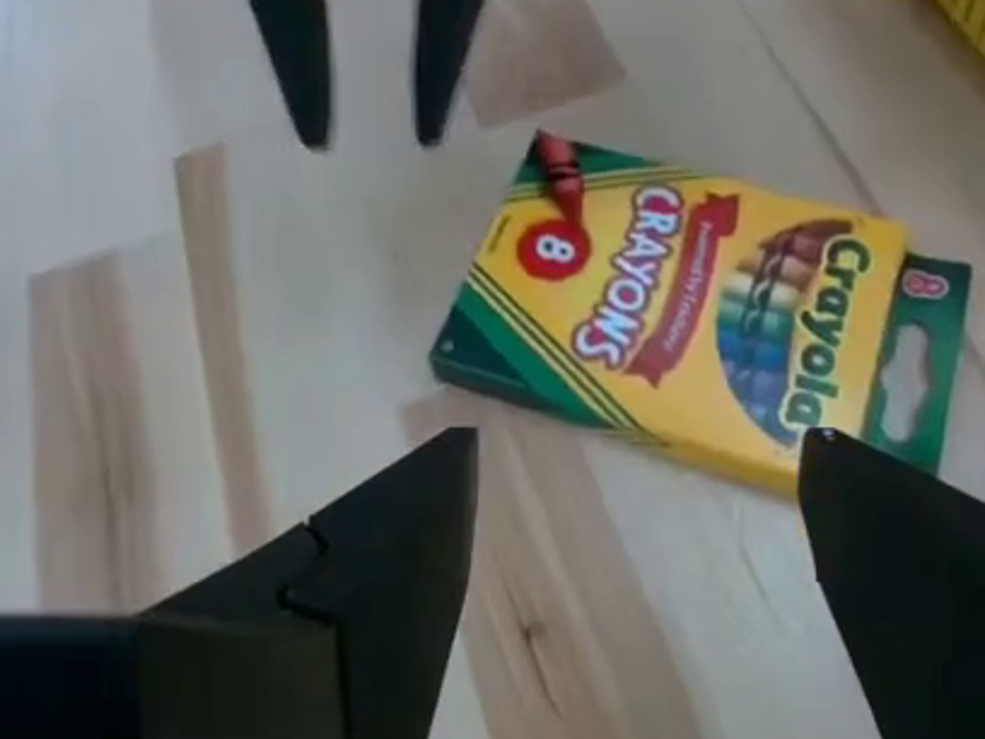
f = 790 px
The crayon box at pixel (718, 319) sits 18.0 cm from the camera.
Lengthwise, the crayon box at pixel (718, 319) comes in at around 11.3 cm.
